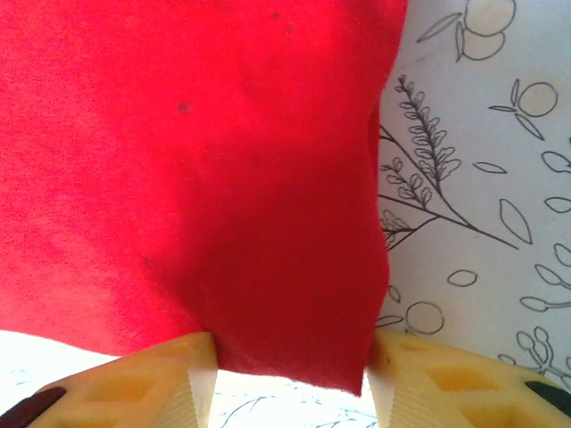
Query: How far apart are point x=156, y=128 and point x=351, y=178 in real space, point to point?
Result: About 5.3 centimetres.
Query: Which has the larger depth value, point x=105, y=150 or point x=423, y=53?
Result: Point x=105, y=150.
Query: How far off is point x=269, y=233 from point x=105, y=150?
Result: About 5.3 centimetres.
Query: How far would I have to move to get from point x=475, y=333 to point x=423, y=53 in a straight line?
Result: About 6.6 centimetres.
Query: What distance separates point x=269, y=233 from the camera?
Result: About 8.9 centimetres.
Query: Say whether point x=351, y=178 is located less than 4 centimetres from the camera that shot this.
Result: No.
